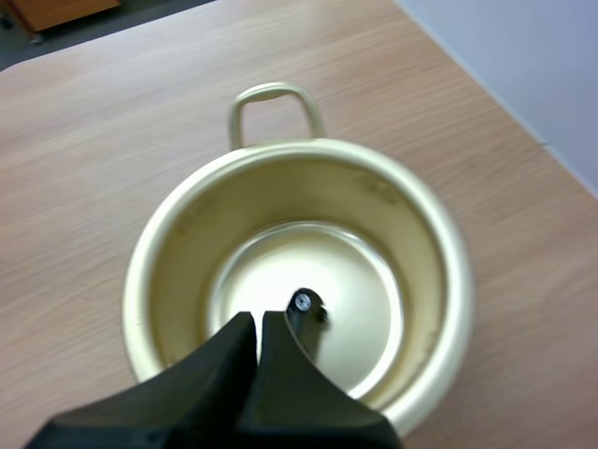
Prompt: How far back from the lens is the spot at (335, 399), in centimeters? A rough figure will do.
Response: 6 centimeters

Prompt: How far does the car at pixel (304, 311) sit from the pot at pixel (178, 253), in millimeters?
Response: 79 millimeters

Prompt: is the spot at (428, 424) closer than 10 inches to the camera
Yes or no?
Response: yes

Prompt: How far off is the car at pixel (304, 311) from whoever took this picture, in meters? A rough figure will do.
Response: 0.21 meters

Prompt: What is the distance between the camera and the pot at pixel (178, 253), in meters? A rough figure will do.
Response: 0.20 meters

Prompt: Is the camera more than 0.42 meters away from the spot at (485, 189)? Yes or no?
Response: no

